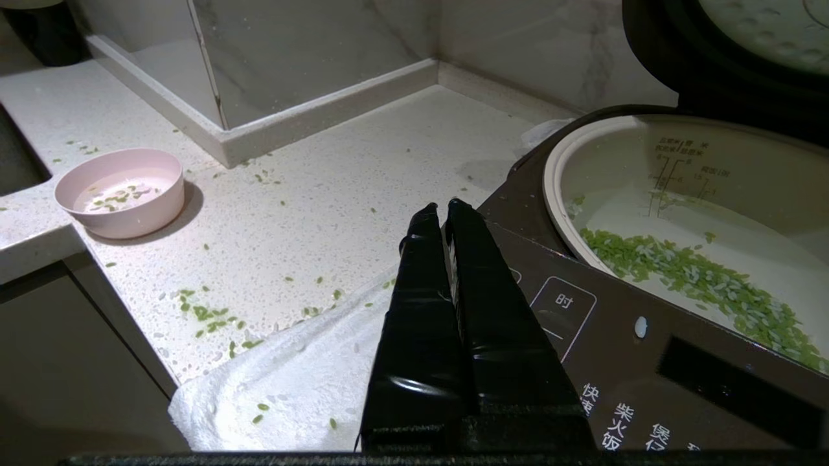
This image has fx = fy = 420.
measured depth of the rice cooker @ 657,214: 37.9 cm
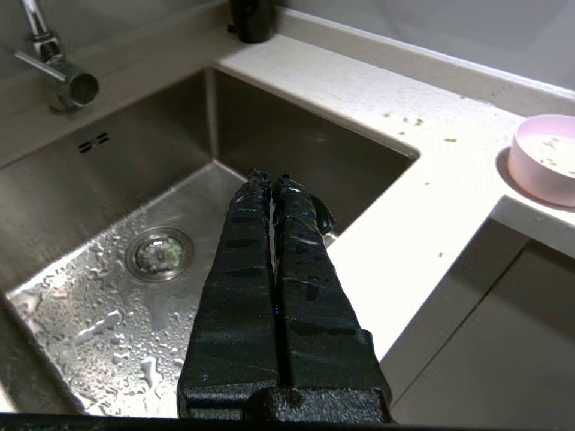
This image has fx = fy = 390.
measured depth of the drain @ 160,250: 68.6 cm
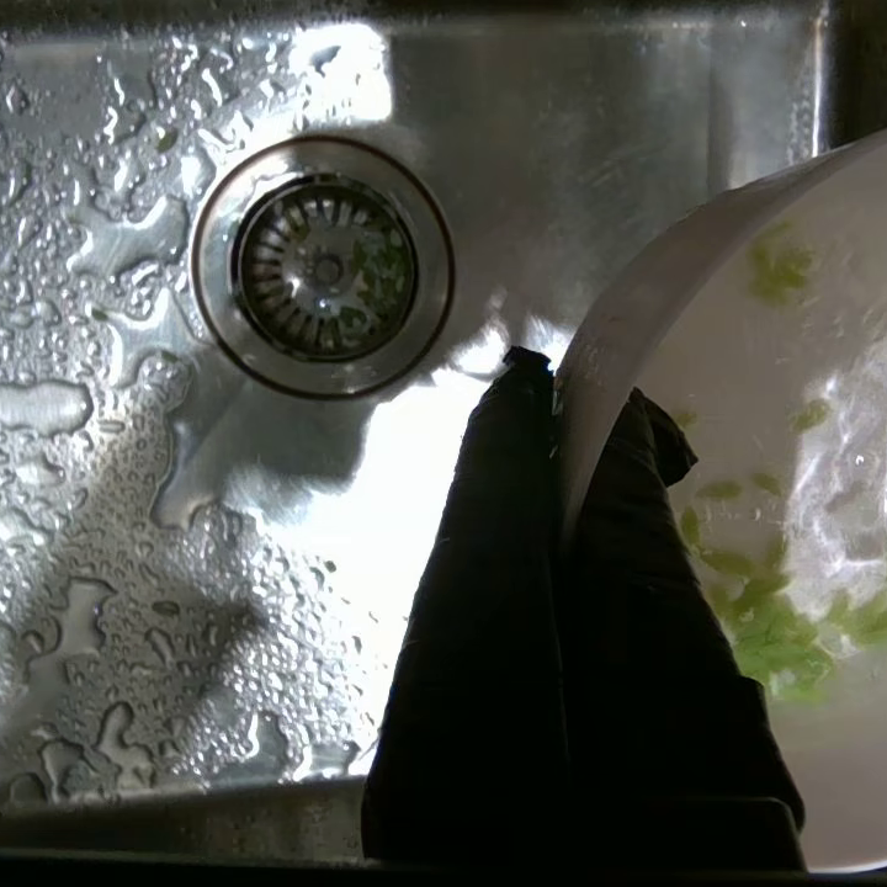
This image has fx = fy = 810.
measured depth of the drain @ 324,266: 38.0 cm
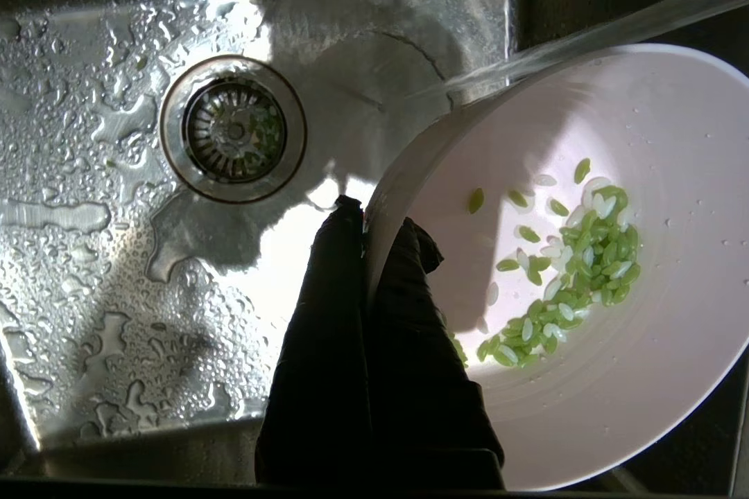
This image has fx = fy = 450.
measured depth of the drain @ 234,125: 37.9 cm
